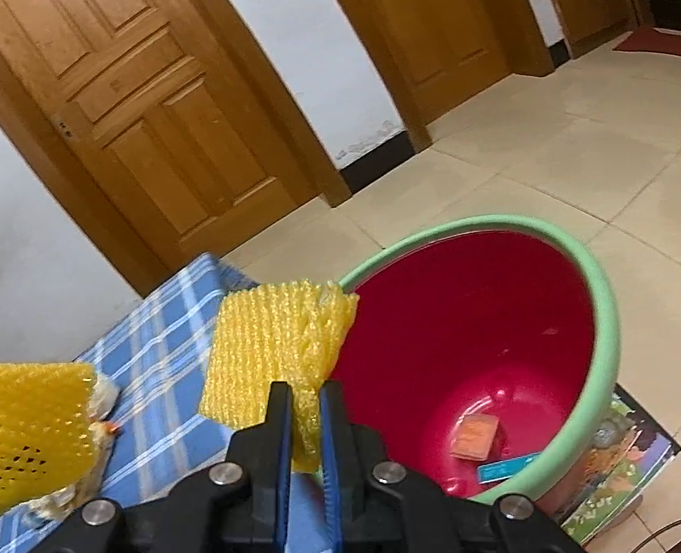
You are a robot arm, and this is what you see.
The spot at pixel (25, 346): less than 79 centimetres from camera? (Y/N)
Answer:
N
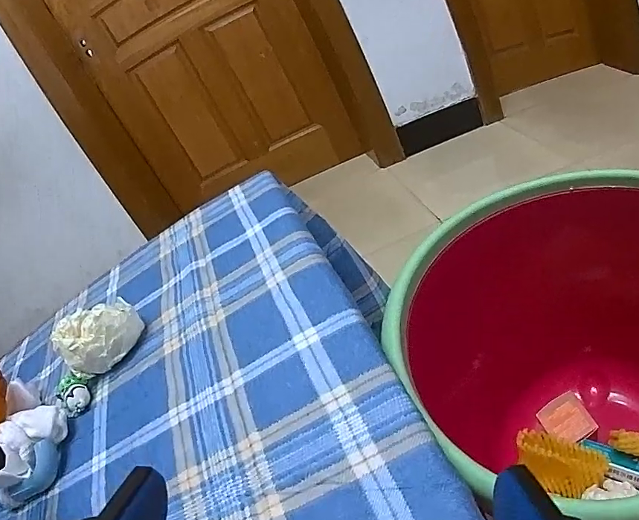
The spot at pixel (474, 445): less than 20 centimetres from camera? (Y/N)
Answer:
N
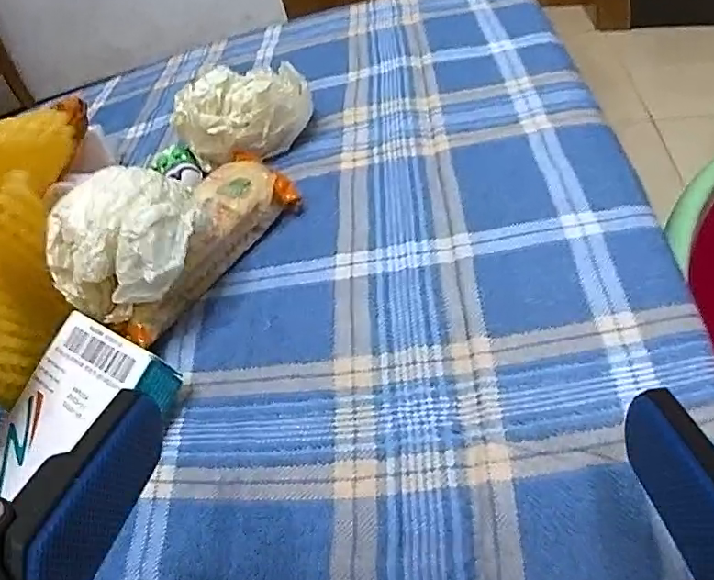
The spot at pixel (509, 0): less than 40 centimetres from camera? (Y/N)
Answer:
Y
